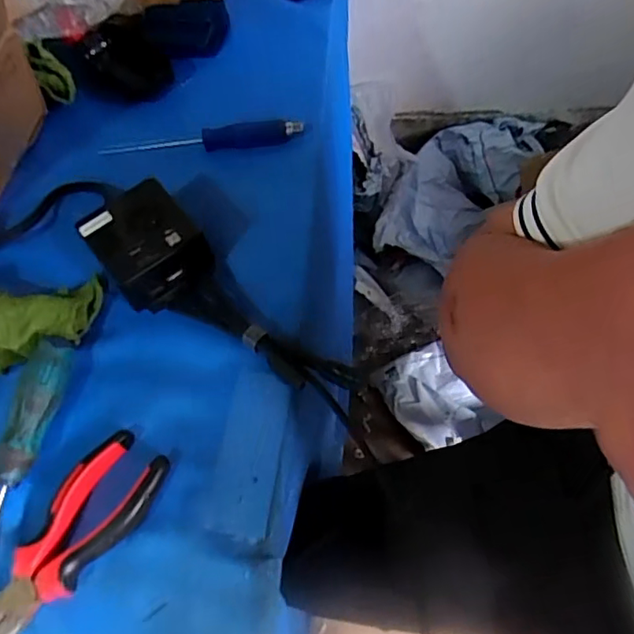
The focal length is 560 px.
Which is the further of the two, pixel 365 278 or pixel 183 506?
pixel 365 278

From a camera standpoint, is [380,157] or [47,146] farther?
[380,157]

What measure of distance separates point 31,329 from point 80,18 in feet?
1.071

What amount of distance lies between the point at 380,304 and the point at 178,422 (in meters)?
0.653

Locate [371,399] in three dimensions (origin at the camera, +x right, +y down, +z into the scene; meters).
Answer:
(0.103, 0.157, 1.028)

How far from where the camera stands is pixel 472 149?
3.143ft

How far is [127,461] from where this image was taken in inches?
15.27

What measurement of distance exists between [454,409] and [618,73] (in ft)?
1.991

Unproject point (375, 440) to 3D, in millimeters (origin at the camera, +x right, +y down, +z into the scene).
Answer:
(106, 225, 986)

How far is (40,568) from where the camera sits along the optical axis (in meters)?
0.345

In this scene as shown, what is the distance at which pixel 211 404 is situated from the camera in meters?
0.403

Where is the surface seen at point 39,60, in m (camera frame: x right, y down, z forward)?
(-0.258, -0.238, 0.546)

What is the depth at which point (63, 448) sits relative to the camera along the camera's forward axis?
395mm

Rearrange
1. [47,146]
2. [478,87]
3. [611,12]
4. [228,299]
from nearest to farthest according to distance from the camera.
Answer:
[228,299], [47,146], [611,12], [478,87]

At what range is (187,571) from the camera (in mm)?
346

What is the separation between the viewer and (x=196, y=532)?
360 millimetres

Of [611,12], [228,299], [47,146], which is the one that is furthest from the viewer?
[611,12]

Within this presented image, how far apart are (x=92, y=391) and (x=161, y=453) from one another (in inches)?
2.87

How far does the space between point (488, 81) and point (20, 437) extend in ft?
2.830

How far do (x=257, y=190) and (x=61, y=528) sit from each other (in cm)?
31.2

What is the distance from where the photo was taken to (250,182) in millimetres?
518

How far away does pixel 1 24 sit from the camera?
463 mm

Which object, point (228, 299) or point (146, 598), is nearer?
point (146, 598)
